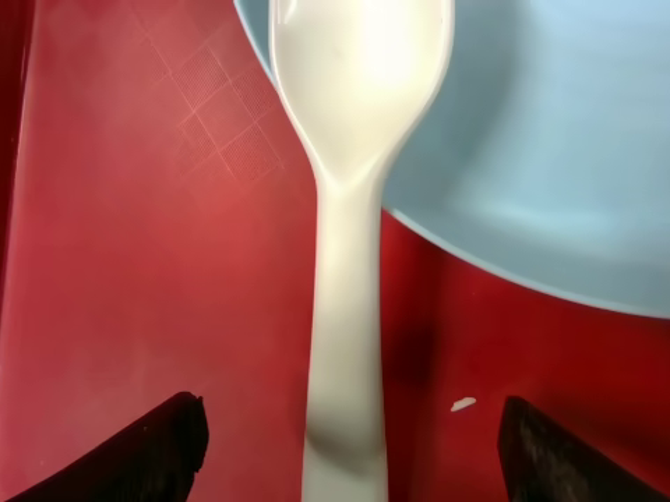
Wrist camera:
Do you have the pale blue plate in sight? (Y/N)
Y.
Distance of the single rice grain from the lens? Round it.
0.11 m.
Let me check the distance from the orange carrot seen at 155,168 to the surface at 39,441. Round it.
Not in the image.
